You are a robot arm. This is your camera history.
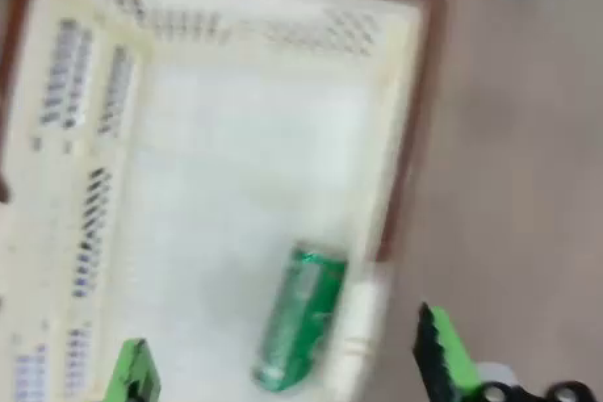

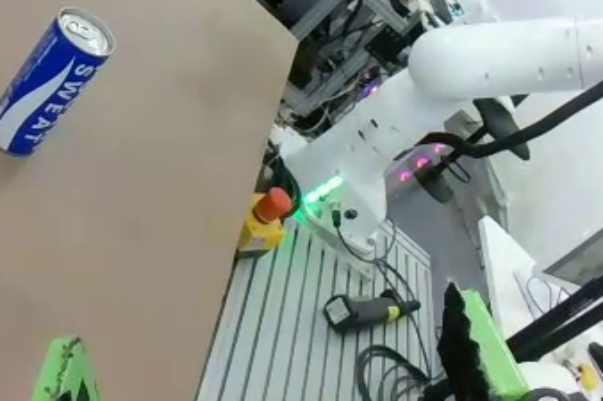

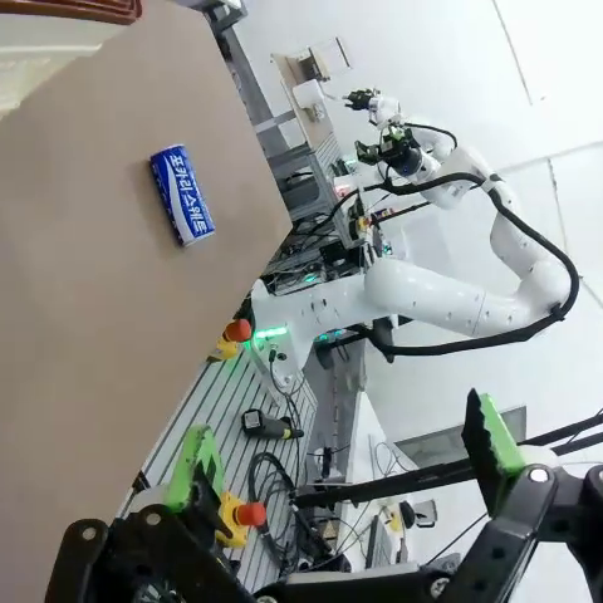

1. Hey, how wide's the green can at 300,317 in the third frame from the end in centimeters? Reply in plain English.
Probably around 5.6 cm.
